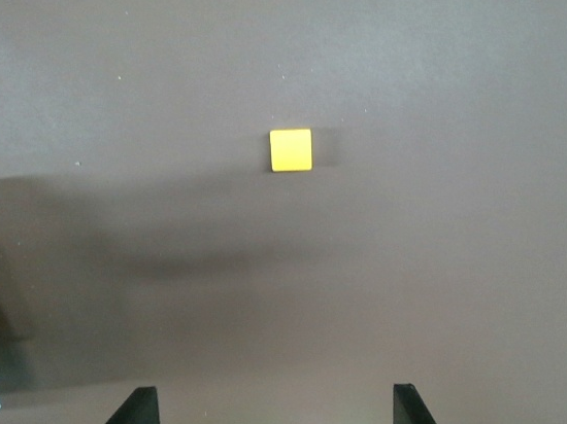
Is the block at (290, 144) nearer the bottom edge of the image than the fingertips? No.
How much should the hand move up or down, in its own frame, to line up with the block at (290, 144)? The up/down offset of the block at (290, 144) from the tool axis, in gripper coordinates, is 145 millimeters up.
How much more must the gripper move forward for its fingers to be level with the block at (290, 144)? The forward offset of the block at (290, 144) from the gripper's fingertips along the gripper's pointing direction is 338 millimeters.
